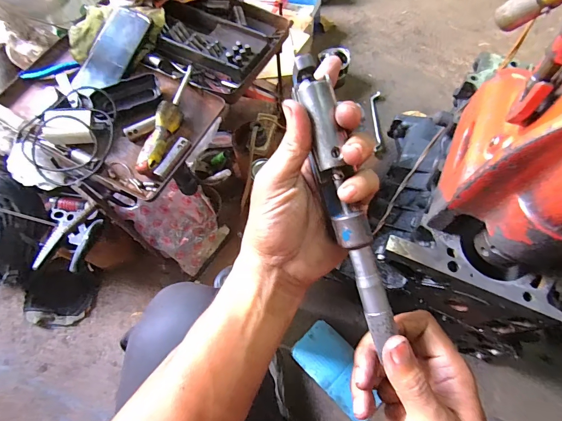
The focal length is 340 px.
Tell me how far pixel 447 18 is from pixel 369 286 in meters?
1.262

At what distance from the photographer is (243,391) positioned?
10.05 inches

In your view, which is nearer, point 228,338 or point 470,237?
point 228,338

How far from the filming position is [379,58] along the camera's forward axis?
3.598 ft

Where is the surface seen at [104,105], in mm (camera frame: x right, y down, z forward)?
(-281, -166, 536)

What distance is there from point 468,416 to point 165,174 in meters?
0.429

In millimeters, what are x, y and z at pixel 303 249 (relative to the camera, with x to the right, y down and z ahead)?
(16, 27, 241)

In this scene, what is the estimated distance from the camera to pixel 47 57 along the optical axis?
60.0 centimetres

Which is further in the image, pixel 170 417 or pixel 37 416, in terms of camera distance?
pixel 37 416

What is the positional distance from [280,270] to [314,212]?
0.049 m

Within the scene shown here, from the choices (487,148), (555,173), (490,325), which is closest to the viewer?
(555,173)

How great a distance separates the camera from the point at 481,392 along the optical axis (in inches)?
26.67

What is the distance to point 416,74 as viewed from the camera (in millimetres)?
1063

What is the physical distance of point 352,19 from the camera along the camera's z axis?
3.785 feet

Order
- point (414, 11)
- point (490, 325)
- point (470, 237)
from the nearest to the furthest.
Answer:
1. point (470, 237)
2. point (490, 325)
3. point (414, 11)

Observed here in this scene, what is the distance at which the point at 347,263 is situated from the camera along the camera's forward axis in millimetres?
642

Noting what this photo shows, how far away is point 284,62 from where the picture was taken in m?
0.879

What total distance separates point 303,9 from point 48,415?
1.217 m

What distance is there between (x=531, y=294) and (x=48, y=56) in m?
0.844

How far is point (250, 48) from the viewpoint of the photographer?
55.2 centimetres

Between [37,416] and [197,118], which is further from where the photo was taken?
[37,416]

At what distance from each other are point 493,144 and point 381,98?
2.182ft

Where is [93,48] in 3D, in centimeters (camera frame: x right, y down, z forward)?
(-31.9, -27.5, 57.2)
